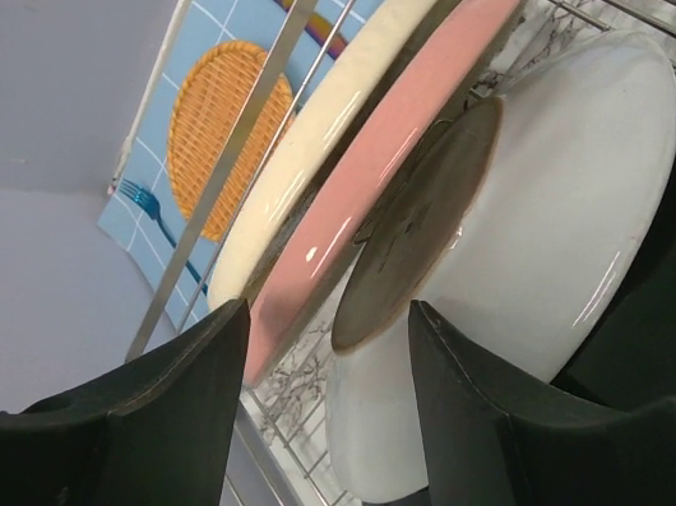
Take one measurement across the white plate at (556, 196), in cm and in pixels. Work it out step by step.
Physical span: about 19.5 cm
Opposite edges: (339, 479), (652, 41)
Span in pixels = sqrt((652 - 339)^2 + (479 - 41)^2) = 538 px
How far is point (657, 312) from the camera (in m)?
0.12
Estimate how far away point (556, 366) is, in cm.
12.6
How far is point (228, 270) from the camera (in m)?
0.17
